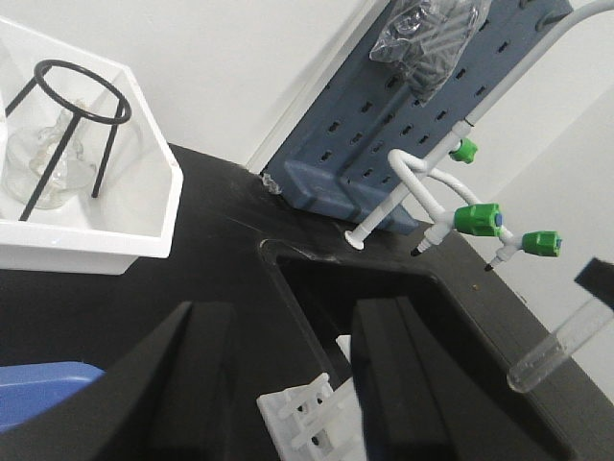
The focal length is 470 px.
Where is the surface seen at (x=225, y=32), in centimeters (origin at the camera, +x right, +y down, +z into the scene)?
(-9.3, -23.4, 62.3)

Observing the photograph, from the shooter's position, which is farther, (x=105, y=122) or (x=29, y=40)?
(x=29, y=40)

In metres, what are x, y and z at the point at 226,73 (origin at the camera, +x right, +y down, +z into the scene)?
(-0.099, -0.194, 0.669)

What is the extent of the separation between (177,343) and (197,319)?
0.034 ft

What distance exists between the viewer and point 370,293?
2.530ft

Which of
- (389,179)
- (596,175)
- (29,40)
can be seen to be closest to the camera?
(29,40)

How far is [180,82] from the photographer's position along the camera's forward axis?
0.646 m

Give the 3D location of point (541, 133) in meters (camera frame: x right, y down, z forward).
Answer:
(0.637, -0.200, 1.245)

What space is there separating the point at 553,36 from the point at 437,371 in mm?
733

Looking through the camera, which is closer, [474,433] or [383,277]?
[474,433]

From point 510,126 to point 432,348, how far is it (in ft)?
3.878

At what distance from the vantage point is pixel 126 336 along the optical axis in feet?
1.336

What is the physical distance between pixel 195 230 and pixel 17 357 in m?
0.272

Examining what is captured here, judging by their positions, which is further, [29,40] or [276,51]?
[276,51]

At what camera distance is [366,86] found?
0.774 metres

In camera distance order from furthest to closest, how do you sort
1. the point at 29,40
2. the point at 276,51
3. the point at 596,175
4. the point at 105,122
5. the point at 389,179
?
the point at 596,175 > the point at 389,179 > the point at 276,51 > the point at 29,40 > the point at 105,122

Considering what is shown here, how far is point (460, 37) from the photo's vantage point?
28.21 inches

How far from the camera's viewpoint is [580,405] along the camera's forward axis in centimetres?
99.8

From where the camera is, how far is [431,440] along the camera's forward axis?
6.9cm

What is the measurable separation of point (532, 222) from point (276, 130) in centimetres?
87.6

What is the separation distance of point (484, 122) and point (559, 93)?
0.228 metres

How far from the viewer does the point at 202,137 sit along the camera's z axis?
73.2 cm

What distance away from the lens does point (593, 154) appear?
123.6 centimetres
